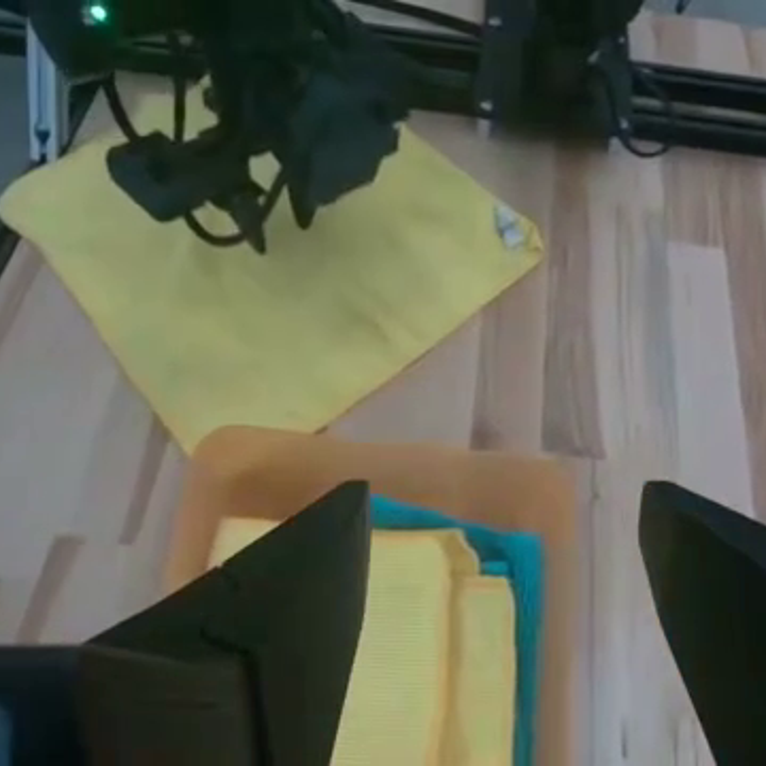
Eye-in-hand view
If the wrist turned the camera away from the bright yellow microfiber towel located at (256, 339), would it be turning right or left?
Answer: Right.
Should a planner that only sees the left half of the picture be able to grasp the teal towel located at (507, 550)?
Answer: No.
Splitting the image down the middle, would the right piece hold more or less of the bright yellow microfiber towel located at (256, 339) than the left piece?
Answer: Less.
